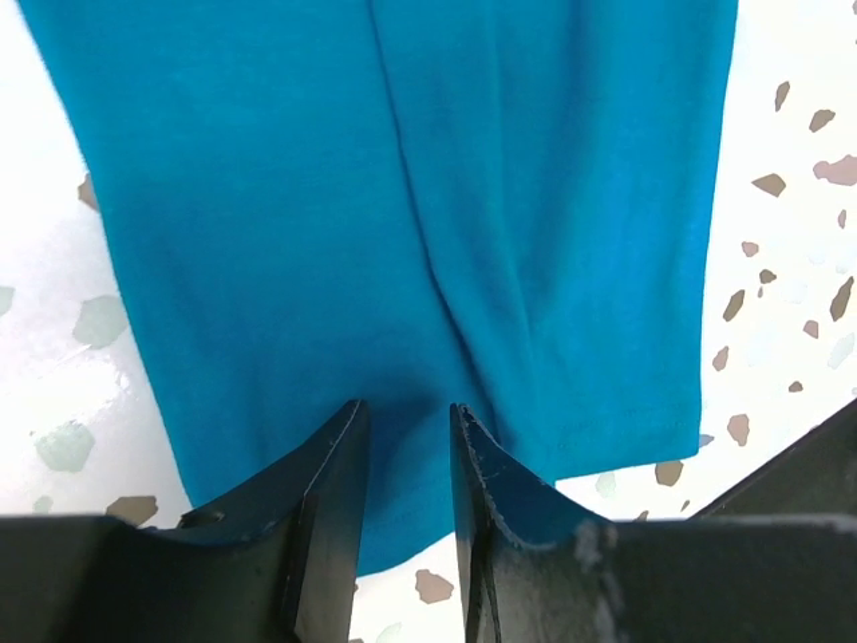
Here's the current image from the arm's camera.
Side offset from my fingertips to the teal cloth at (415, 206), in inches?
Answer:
0.1 in to the right
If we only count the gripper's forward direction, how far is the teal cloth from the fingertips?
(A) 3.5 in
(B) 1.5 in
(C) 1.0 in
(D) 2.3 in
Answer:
(B)
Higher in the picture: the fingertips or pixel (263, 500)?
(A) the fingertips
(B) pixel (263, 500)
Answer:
(A)
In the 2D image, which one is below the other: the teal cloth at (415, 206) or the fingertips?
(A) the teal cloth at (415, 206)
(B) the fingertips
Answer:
(B)
